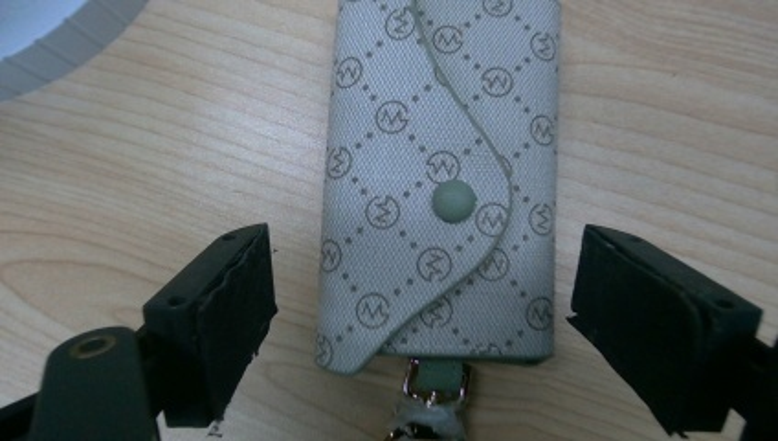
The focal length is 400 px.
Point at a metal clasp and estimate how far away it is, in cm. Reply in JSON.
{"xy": [432, 395], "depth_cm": 10.9}
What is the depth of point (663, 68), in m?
0.12
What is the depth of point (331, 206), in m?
0.10
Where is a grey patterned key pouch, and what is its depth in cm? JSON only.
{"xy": [441, 184], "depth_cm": 9.8}
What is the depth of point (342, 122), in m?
0.10
